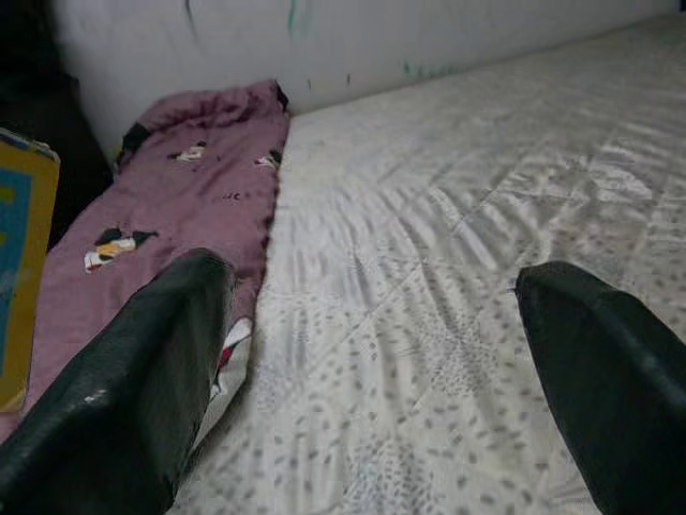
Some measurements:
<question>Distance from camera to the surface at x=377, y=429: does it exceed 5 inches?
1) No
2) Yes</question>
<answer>2) Yes</answer>
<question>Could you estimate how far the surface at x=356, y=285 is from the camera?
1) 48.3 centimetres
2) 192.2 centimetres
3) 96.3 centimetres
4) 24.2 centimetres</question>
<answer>1) 48.3 centimetres</answer>
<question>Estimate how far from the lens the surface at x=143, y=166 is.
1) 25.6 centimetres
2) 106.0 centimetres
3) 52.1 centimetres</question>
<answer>2) 106.0 centimetres</answer>
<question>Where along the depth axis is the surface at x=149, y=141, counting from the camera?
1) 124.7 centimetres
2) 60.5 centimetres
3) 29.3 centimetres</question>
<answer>1) 124.7 centimetres</answer>
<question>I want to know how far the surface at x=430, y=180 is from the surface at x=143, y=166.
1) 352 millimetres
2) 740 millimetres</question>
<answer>2) 740 millimetres</answer>
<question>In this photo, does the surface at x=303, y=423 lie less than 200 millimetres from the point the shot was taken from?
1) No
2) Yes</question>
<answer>1) No</answer>
